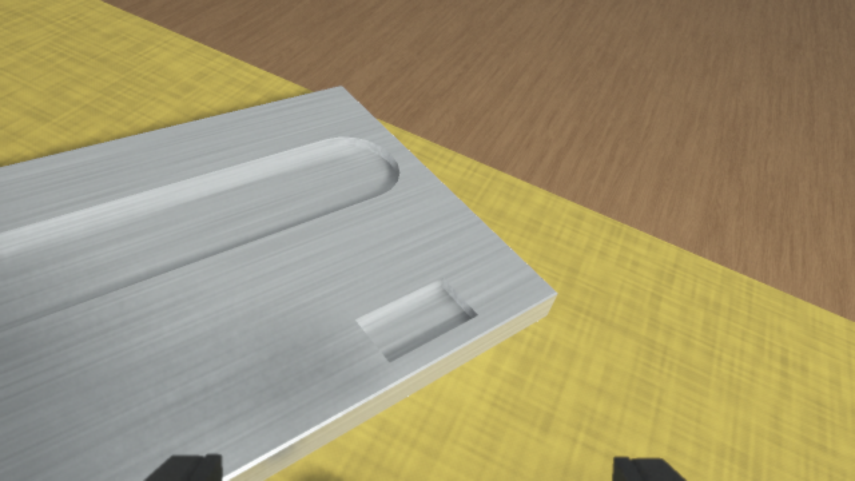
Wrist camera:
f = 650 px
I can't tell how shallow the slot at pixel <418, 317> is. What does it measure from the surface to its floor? 0.3 centimetres
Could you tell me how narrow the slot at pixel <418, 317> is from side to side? 1.5 centimetres
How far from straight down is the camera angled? 46 degrees
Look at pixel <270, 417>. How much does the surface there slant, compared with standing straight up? 90 degrees
